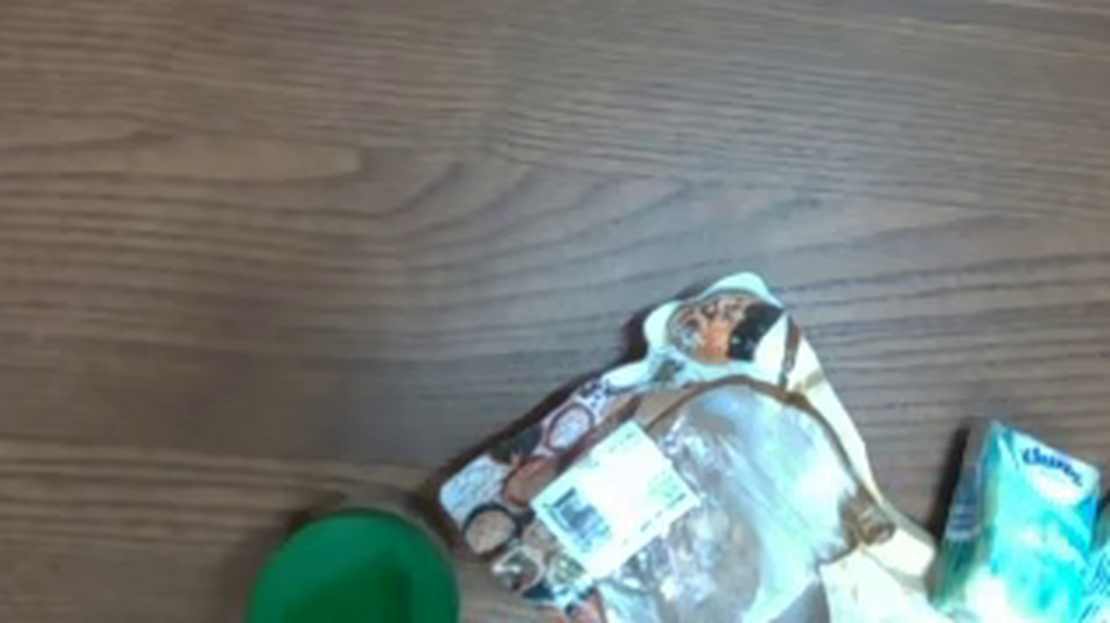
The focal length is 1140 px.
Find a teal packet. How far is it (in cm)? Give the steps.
Pixel: (1020, 512)
Edge pixels: (951, 518), (1086, 552)
Apparent size = sqrt((1086 - 951)^2 + (552 - 518)^2) = 139 px
True size ≈ 5.2 cm
Distance = focal length * true size / apparent size = 1140 * 5.2 / 139 = 42.6 cm
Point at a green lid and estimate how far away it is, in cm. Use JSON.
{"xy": [351, 610], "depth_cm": 35.7}
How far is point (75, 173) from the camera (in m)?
0.435
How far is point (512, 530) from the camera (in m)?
0.412
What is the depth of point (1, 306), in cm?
42.8
